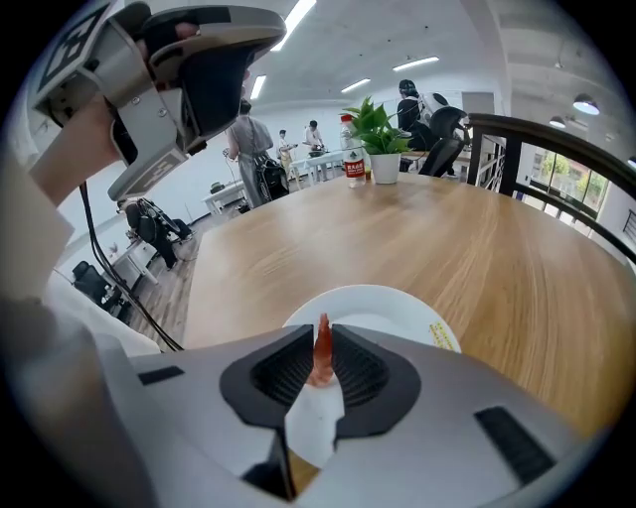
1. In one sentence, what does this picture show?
A gripper holds a small orange-red item over a white plate on a wooden table, with a potted plant, a bottle and several people in a bright room beyond.
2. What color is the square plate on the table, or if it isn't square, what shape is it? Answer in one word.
Round
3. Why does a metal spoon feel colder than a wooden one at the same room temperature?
Metal conducts heat away from your hand faster than wood does.
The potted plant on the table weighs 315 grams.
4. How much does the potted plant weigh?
315 grams
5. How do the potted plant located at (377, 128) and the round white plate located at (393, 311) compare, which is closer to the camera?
The round white plate
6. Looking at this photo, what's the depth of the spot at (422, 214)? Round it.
27 cm
